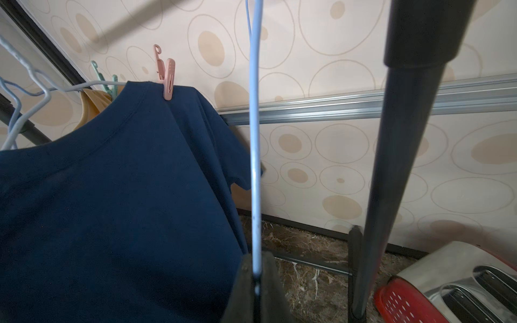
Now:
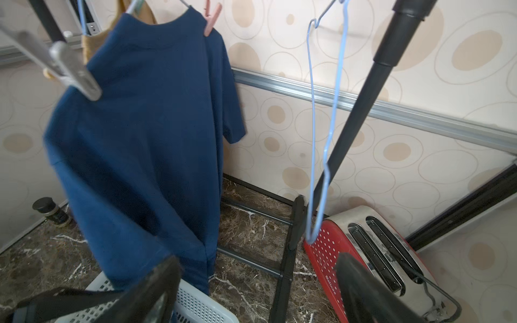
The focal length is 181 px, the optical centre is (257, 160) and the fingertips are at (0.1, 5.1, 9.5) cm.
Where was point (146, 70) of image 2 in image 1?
[69, 193]
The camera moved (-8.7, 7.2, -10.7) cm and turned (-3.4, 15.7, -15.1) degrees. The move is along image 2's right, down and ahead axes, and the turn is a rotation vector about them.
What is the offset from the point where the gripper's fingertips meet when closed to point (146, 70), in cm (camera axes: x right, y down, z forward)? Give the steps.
Same point in image 1: (69, 193)
Lens distortion: small
Without the rotation = (69, 193) rotated by (3.4, -15.7, 15.1) degrees = (-82, 113)
Parallax in x = -82 − 146 = -228 px
Pixels from centre = -82 − 257 = -339 px
Depth = (focal length × move right − pixels from centre × move ahead) ÷ parallax = (181 × (-8.7) − (-339) × (-10.7)) ÷ (-228) = (-1574.7 − 3627.3) ÷ (-228) = -5202 ÷ (-228) = 22.8 cm
Right of the camera ≈ -14.1 cm
Down from the camera ≈ -10.6 cm
Offset = (right, down, depth) − fingertips = (-14.1, -10.6, 22.8) − (0.1, 5.1, 9.5) = (-14.2, -15.7, 13.3) cm
Would closing now pinch that exact spot? no
